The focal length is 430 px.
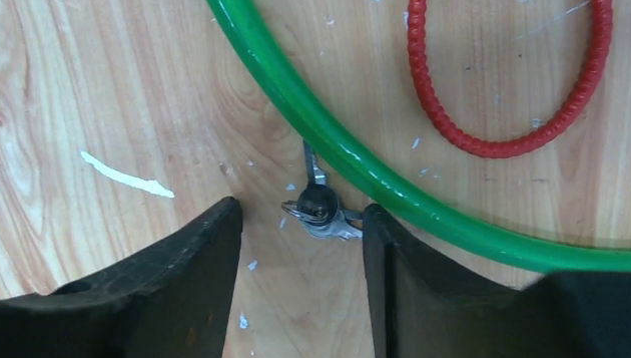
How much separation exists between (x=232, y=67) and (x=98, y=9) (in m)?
0.044

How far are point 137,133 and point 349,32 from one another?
77 millimetres

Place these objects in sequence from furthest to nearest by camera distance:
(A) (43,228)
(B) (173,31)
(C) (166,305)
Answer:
1. (A) (43,228)
2. (B) (173,31)
3. (C) (166,305)

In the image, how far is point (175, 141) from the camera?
144mm

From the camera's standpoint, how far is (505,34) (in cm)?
13.1

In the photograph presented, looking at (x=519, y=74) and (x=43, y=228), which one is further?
(x=43, y=228)

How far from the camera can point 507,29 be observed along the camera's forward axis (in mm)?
130

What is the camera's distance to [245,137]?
0.143m

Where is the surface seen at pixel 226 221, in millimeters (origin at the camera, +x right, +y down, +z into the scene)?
(-26, 12, 129)

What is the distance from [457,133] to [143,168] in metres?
0.106

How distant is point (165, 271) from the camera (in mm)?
89

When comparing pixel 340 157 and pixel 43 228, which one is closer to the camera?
pixel 340 157

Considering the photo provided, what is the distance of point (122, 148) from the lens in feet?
0.475

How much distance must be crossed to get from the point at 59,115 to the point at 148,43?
0.040 m

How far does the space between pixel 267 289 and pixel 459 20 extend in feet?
0.380

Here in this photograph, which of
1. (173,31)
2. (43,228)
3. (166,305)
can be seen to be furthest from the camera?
(43,228)

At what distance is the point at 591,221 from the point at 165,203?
0.502 ft

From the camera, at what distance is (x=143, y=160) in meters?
0.146

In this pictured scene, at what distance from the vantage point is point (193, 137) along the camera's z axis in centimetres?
14.3

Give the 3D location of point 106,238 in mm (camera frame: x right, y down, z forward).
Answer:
(-76, 21, 158)

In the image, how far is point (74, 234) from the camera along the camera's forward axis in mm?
157

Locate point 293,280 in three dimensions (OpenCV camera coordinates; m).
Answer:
(-0.008, 0.038, 0.164)

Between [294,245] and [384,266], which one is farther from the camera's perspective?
[294,245]
